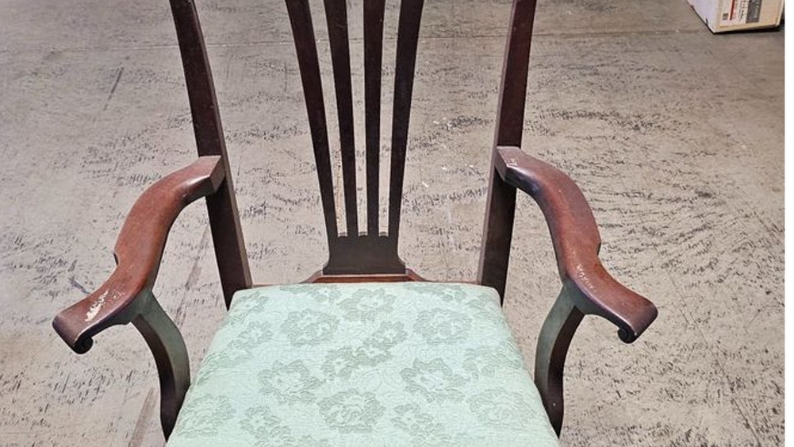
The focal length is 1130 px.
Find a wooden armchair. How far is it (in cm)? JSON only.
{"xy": [363, 338], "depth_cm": 144.5}
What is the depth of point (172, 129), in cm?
288.5
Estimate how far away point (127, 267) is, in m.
1.348
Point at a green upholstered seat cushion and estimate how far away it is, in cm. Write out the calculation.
Pixel: (361, 417)
Edge pixels: (175, 427), (543, 414)
Span in the image = sqrt((543 - 175)^2 + (427 - 414)^2) = 368 px
Physical span: about 43.1 cm
Distance = focal length * physical span / span in the image = 1130 * 43.1 / 368 = 132.3 cm
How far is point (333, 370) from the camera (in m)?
1.398
